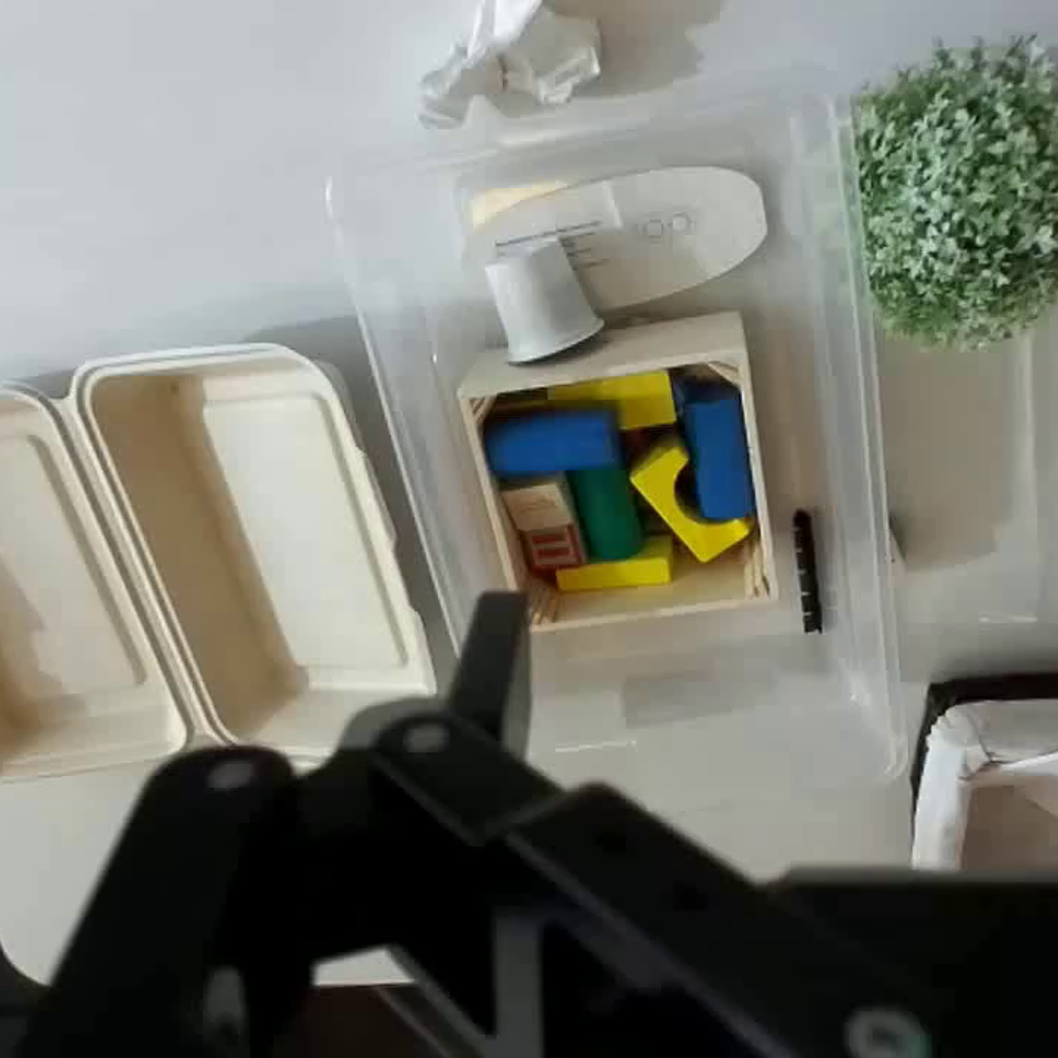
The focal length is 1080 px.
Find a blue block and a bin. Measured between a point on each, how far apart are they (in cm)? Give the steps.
Blue block: at (551, 443), depth ≈ 50.7 cm
Bin: at (720, 697), depth ≈ 61.3 cm
Difference across the image ≈ 16.3 cm
Depth difference = 61.3 - 50.7 = 10.6 cm
Distance = sqrt(difference across the image^2 + depth difference^2) = sqrt(16.3^2 + 10.6^2) = 19.4 cm
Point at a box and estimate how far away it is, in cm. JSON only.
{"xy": [669, 348], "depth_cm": 49.0}
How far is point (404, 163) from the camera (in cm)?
51.4
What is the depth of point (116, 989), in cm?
8.1
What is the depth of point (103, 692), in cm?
64.9
